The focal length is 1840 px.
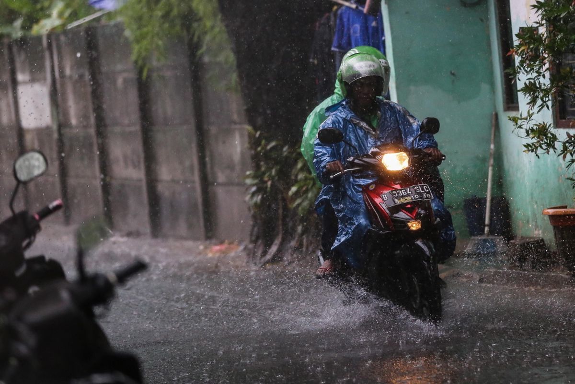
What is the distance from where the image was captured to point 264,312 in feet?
48.3

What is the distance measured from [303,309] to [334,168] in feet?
7.52

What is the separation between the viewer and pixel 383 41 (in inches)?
757

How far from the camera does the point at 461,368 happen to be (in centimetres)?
1009

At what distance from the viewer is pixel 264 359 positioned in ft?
37.1

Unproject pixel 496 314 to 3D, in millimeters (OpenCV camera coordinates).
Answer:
(1454, 853, 12836)

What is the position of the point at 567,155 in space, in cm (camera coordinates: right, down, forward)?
(232, -30, 1530)

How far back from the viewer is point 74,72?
27.1m

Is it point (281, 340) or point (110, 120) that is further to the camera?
point (110, 120)

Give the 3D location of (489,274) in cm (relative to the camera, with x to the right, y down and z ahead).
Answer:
(174, 71, 1581)

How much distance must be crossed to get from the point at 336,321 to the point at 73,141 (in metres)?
15.1

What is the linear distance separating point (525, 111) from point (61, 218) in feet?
43.9

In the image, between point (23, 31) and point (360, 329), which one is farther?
point (23, 31)

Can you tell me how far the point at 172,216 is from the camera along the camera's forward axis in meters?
24.6

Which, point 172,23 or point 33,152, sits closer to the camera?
point 33,152

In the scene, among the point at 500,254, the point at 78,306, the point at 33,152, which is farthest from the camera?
the point at 500,254

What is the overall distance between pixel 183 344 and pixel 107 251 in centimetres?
1194

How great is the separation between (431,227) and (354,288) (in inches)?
62.0

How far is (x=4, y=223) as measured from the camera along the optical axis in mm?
6867

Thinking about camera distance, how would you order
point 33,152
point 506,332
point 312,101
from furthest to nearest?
point 312,101
point 506,332
point 33,152

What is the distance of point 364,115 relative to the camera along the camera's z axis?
44.5 feet

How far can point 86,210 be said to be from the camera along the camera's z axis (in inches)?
1092

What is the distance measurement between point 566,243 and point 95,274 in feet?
32.1
